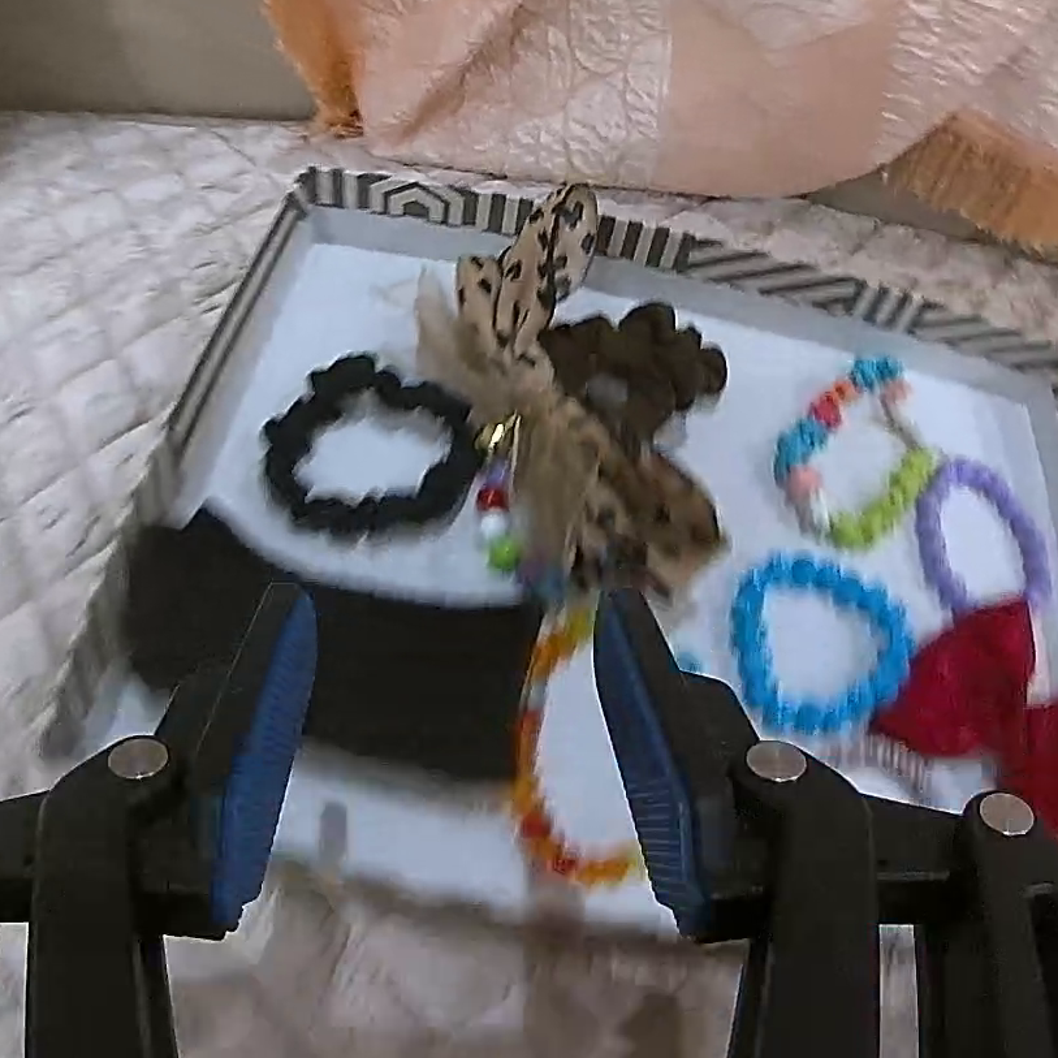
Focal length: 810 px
After rotating the photo 90 degrees clockwise, is the black scrunchie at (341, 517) higher or lower than the leopard-print bow?
higher

Would the centre of the photo get closer to the black scrunchie if the black scrunchie were nudged slightly leftward?
no

